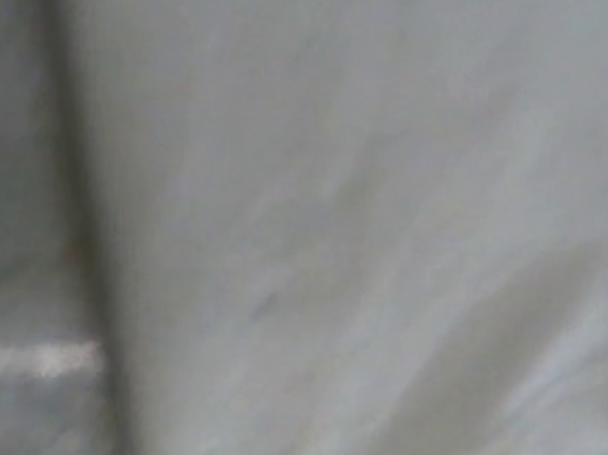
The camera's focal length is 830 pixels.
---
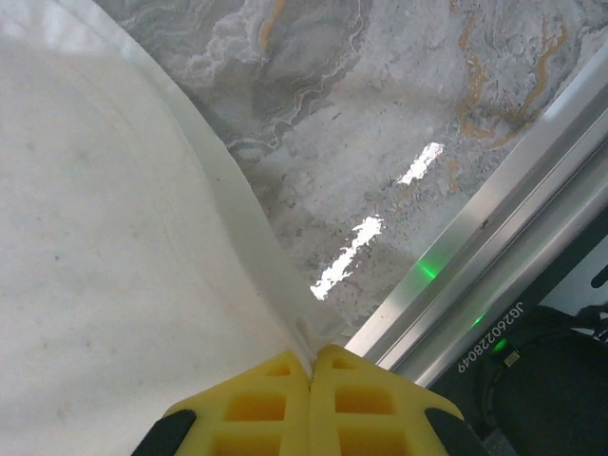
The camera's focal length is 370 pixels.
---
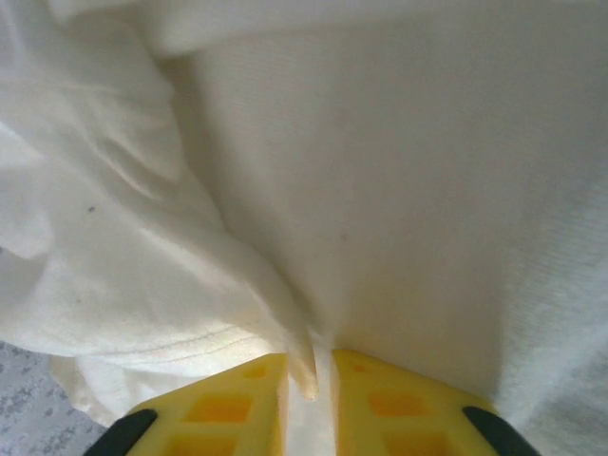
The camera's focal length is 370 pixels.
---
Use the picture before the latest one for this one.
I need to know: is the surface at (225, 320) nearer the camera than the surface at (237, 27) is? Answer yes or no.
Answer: No.
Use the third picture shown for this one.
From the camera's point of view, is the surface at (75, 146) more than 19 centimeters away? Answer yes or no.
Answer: No.
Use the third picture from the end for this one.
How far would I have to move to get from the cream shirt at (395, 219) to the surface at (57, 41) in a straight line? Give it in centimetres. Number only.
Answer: 6.9
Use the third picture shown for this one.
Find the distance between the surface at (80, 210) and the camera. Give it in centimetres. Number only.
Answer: 11.1
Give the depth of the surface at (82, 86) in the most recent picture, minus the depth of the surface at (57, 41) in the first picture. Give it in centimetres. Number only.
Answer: -2.6
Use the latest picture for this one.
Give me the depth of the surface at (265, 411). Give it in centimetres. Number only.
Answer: 6.4
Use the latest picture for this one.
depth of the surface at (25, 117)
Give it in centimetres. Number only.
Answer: 10.0
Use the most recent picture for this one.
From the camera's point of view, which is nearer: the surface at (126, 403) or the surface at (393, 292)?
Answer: surface at (393, 292)
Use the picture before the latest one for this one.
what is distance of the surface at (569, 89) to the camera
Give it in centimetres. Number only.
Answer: 14.7
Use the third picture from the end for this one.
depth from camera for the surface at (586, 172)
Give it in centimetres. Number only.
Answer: 17.8
